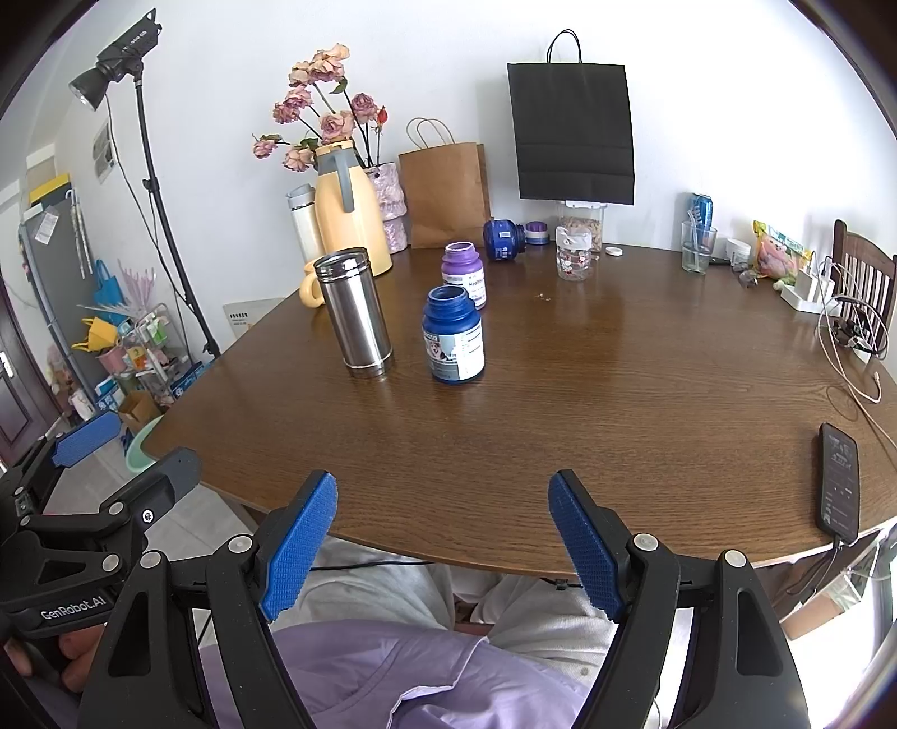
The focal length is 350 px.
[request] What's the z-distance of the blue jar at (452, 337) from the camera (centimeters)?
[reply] 34.5cm
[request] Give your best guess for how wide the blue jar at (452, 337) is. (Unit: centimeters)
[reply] 6.2cm
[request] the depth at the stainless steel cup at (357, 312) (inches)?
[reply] 14.5in
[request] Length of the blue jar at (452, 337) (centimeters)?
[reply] 10.7cm
